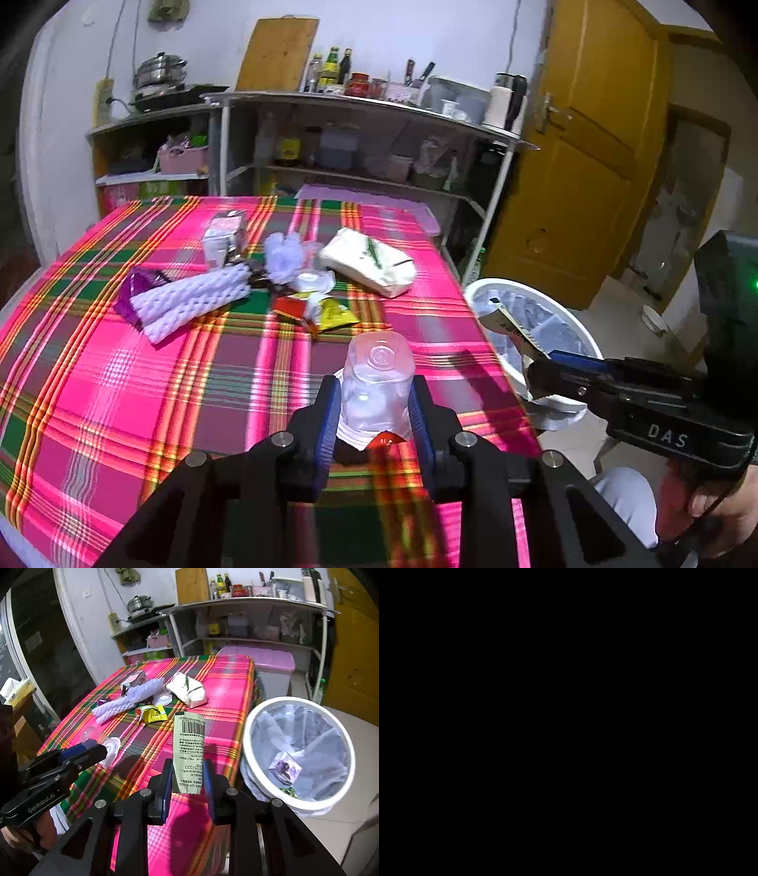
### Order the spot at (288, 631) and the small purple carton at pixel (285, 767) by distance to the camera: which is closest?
The small purple carton at pixel (285, 767)

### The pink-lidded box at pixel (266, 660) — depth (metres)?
Around 0.791 m

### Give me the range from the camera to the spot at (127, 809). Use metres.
Around 0.062 m

